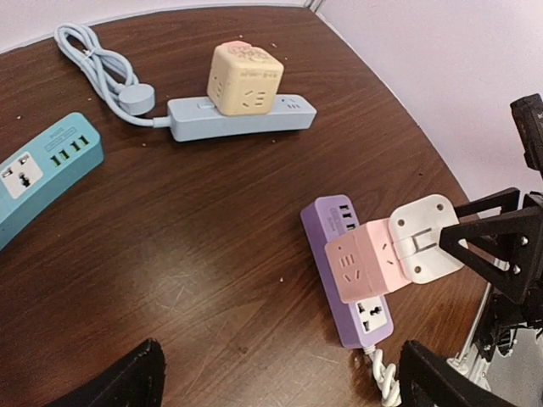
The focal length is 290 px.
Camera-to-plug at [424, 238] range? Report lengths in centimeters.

20.1

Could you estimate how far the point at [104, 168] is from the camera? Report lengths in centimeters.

23.5

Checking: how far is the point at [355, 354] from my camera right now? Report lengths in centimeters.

26.9

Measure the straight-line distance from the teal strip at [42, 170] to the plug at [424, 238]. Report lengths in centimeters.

31.4

